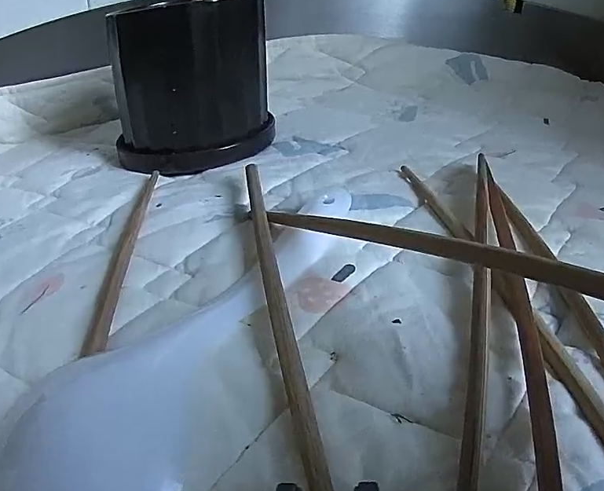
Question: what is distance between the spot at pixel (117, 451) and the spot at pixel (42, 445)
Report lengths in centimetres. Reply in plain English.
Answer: They're about 2.4cm apart.

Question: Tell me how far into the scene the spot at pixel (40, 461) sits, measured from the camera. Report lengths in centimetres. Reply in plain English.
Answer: 11.4cm from the camera.

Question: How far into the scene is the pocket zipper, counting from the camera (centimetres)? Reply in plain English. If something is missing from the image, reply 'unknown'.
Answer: unknown

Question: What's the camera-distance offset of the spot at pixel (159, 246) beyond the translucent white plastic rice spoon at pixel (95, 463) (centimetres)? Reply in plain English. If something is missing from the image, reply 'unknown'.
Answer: Roughly 10.7cm farther from the camera.

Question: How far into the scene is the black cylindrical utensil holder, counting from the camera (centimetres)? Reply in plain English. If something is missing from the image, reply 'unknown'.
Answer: That's 27.3cm.

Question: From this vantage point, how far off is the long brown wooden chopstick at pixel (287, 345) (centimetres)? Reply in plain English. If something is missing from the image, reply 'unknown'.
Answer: Around 15.9cm.

